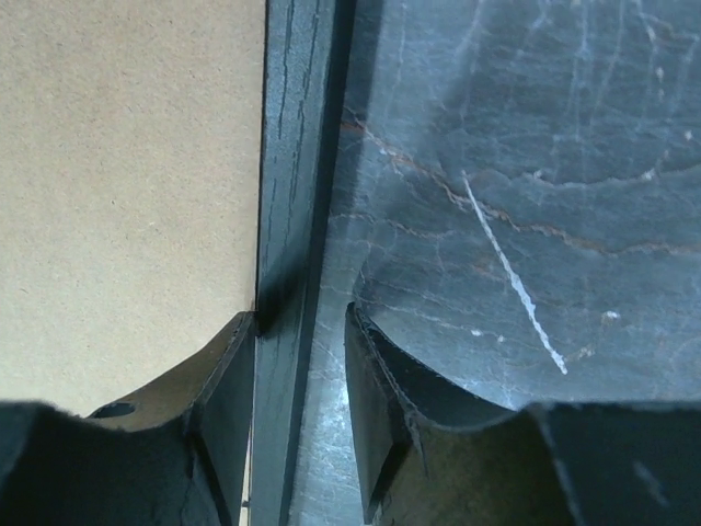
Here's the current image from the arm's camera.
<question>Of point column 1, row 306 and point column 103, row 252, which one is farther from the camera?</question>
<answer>Point column 1, row 306</answer>
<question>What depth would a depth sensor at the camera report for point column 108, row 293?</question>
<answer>16.7 cm</answer>
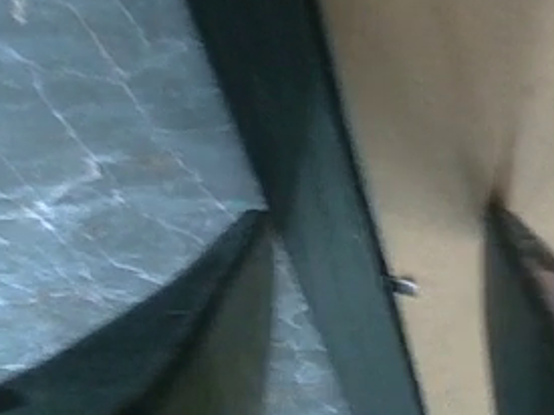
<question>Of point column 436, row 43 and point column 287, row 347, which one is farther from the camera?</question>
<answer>Point column 287, row 347</answer>
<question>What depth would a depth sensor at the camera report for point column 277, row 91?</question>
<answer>13.7 cm</answer>
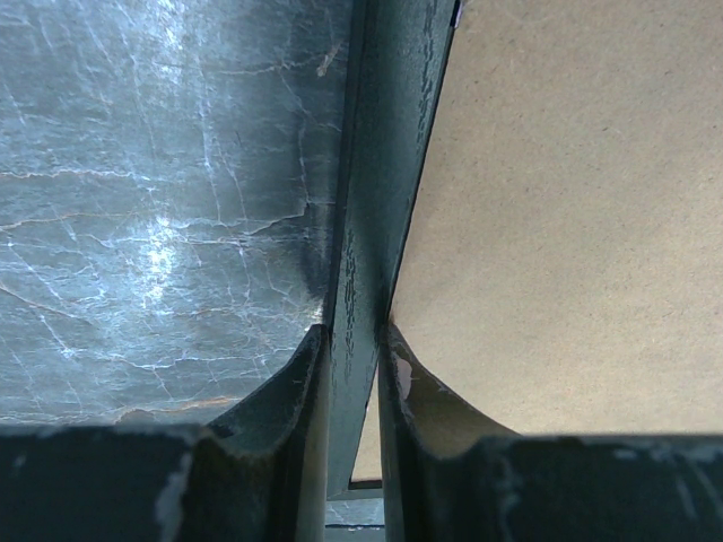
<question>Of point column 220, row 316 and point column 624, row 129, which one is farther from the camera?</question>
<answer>Point column 220, row 316</answer>
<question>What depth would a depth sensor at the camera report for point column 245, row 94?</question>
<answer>10.2 cm</answer>
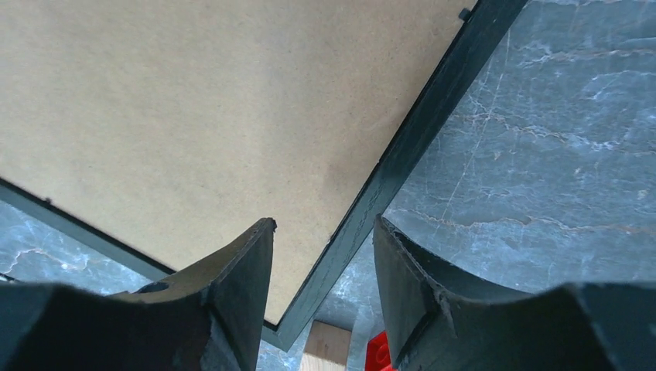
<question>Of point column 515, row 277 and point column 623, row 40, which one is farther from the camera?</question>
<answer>Point column 515, row 277</answer>
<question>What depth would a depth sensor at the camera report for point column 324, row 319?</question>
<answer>24.5 cm</answer>
